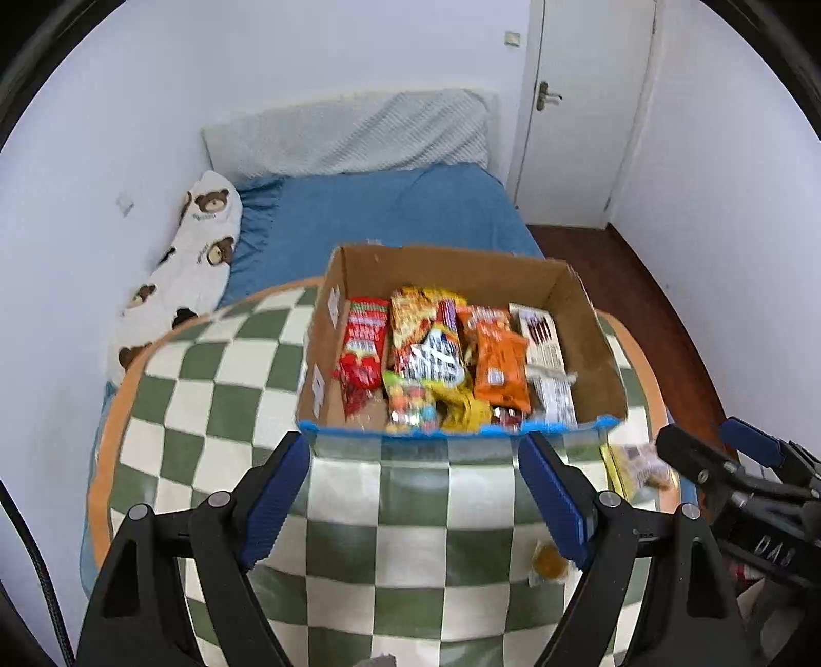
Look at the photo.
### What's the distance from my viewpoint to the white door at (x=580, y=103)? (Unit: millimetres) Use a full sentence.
Looking through the camera, the white door at (x=580, y=103) is about 1212 millimetres away.

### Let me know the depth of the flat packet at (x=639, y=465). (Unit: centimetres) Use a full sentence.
The camera sees the flat packet at (x=639, y=465) at a depth of 31.0 centimetres.

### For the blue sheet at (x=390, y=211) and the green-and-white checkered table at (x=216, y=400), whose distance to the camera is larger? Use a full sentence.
Depth comparison of the blue sheet at (x=390, y=211) and the green-and-white checkered table at (x=216, y=400): the farther is the blue sheet.

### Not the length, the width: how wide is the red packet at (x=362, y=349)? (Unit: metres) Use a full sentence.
The true width of the red packet at (x=362, y=349) is 0.056 metres.

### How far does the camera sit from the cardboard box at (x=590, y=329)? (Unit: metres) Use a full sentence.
The camera sees the cardboard box at (x=590, y=329) at a depth of 0.365 metres.

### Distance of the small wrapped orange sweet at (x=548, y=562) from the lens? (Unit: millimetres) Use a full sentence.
The estimated depth of the small wrapped orange sweet at (x=548, y=562) from the camera is 288 millimetres.

